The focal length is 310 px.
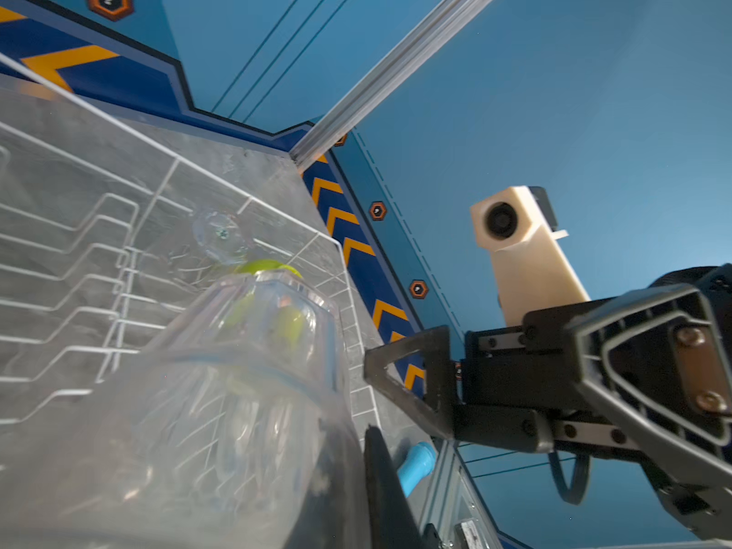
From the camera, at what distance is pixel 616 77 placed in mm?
522

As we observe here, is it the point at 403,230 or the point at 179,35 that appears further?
the point at 403,230

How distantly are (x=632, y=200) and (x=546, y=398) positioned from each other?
21.38 inches

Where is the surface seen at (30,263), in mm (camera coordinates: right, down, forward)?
(-290, -9, 253)

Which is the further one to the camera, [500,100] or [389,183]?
[389,183]

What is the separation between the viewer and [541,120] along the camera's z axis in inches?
22.56

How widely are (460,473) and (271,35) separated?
885 mm

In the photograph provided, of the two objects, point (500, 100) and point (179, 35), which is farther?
point (500, 100)

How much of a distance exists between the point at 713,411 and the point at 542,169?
565 millimetres

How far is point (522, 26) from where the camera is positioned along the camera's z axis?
1.845 feet

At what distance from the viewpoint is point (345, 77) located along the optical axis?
0.624m

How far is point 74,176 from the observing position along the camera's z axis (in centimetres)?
31.1

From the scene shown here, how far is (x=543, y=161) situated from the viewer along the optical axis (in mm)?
582

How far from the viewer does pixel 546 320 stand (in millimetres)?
173

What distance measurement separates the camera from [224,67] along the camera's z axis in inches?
18.05

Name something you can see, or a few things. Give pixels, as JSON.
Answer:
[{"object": "clear glass cup", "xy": [235, 389]}, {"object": "lime-green bowl", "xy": [268, 266]}]

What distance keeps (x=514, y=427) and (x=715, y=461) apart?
0.267 ft

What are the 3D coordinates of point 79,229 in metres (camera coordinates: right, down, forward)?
(-0.286, -0.042, 0.295)
